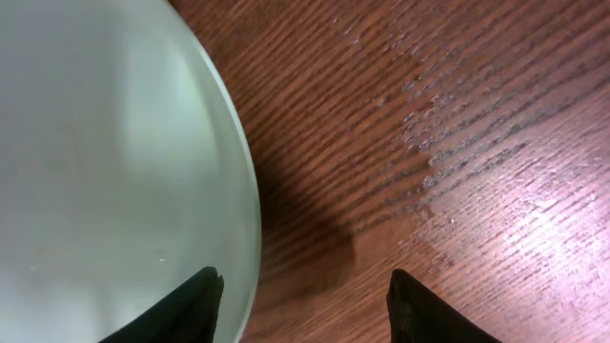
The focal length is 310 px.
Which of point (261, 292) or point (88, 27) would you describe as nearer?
point (88, 27)

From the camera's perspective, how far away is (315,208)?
10.8cm

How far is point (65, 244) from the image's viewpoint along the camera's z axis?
11.1cm

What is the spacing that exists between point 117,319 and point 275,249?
6.8cm

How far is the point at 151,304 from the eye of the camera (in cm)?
11.4

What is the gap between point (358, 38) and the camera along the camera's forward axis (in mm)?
98

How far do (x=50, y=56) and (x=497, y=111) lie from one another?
0.142 metres

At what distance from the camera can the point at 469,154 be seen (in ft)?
0.331

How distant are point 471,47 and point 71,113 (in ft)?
0.424

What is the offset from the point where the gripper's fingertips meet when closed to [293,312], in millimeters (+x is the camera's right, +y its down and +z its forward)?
(-3, 19, 22)

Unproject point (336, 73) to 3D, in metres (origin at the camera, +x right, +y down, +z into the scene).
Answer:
(0.011, -0.031, 0.100)

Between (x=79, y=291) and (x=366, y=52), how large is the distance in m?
0.134

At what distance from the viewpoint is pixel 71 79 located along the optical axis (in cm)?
9.6

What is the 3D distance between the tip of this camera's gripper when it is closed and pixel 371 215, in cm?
3.3

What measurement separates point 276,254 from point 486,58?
0.315 feet

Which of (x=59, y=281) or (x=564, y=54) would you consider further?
(x=59, y=281)

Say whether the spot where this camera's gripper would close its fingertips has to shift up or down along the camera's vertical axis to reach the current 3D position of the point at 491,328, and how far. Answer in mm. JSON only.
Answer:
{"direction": "down", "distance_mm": 23}

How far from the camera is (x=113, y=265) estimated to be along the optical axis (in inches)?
4.38

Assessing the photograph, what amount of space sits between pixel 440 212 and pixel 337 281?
44mm

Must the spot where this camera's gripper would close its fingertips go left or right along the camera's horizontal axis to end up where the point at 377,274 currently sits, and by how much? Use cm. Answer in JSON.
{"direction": "right", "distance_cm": 2.7}

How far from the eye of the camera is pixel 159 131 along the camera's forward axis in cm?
9.7

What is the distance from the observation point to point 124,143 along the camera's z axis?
9.9 centimetres

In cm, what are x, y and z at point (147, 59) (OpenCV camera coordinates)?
(-4.7, -3.3, 9.3)

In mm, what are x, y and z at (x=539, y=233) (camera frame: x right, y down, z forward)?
(81, 22, 104)
